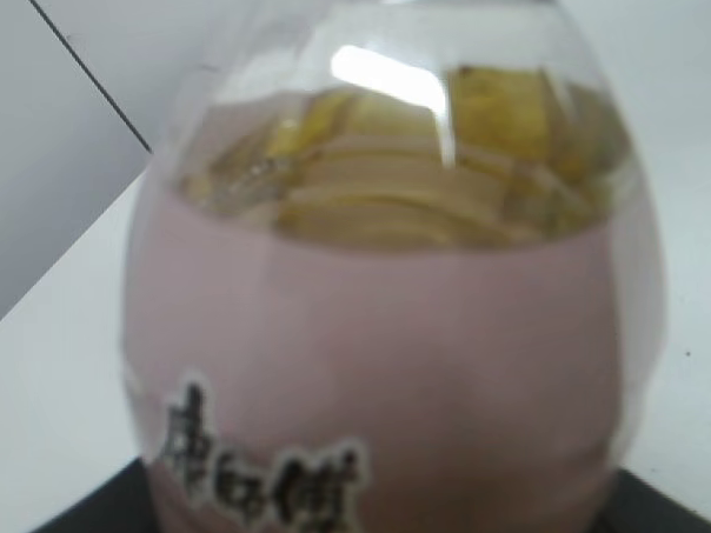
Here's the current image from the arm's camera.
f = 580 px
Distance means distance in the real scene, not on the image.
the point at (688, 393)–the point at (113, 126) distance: 381 millimeters
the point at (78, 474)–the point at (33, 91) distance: 260 millimeters
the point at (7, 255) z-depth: 368 millimeters
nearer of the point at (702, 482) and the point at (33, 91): The point at (702, 482)
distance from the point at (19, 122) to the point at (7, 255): 83 millimeters
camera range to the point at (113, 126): 406 millimeters
